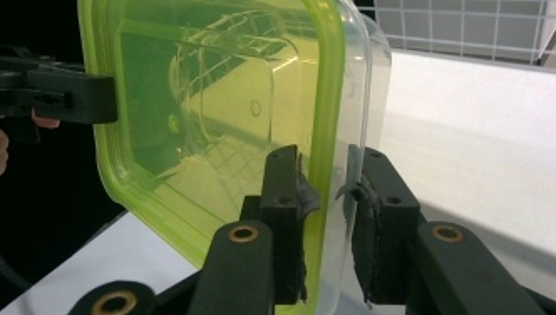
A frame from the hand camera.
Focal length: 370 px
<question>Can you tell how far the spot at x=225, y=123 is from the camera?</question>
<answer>About 0.170 m.</answer>
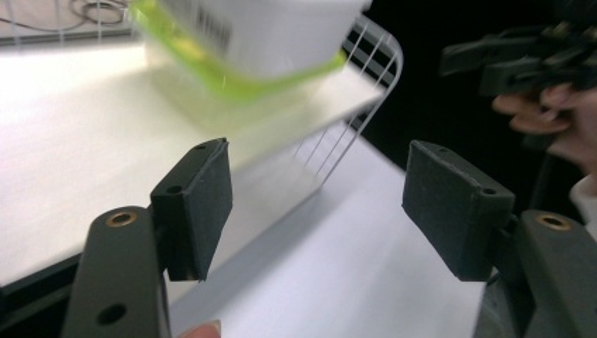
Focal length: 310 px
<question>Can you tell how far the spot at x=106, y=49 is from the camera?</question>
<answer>About 0.237 m.</answer>
